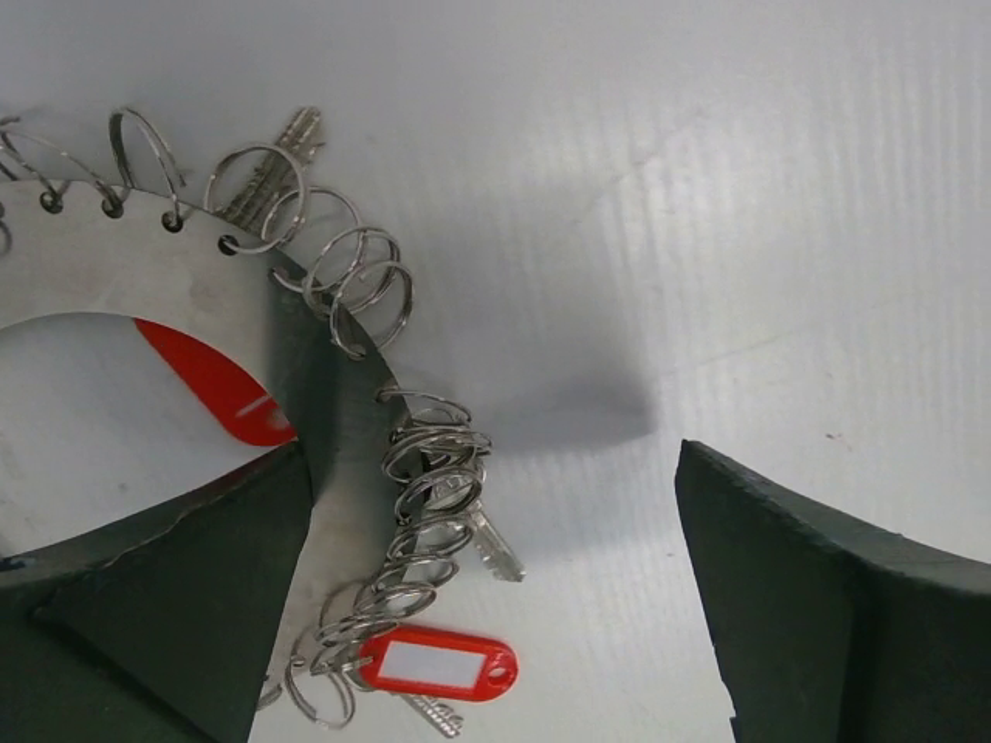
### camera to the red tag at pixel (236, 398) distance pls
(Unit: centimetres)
Approximately 14.0 cm.

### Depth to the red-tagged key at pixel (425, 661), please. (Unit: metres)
Depth: 0.178 m.

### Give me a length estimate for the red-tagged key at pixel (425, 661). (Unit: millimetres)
About 48 mm.

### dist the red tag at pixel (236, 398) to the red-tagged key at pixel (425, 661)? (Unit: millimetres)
My estimate is 96 mm.

